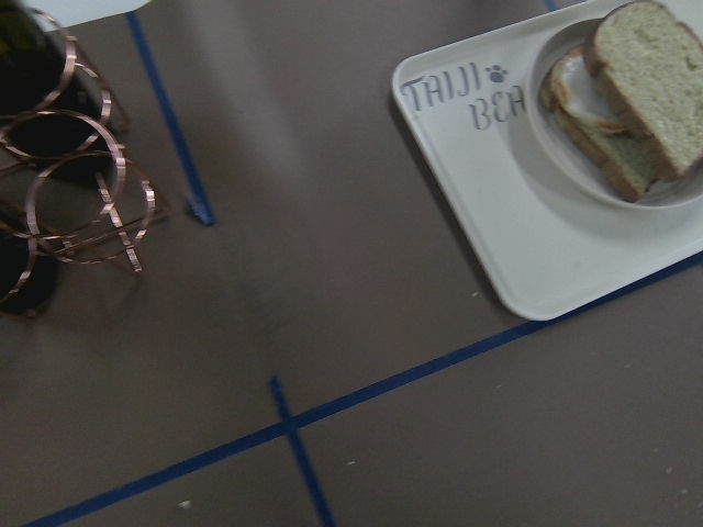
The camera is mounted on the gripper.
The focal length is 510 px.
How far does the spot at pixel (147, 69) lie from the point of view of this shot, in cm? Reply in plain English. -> The camera sees the spot at pixel (147, 69) at a depth of 46.5 centimetres.
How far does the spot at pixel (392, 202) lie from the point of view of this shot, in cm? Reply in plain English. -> The camera sees the spot at pixel (392, 202) at a depth of 45.3 centimetres.
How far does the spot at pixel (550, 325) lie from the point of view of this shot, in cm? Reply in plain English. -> The camera sees the spot at pixel (550, 325) at a depth of 43.7 centimetres.
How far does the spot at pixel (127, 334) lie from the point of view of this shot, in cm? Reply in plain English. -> The camera sees the spot at pixel (127, 334) at a depth of 40.5 centimetres.
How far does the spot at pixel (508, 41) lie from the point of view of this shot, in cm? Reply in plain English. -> The camera sees the spot at pixel (508, 41) at a depth of 50.7 centimetres.
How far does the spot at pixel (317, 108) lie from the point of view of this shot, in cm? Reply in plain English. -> The camera sees the spot at pixel (317, 108) at a depth of 47.0 centimetres.
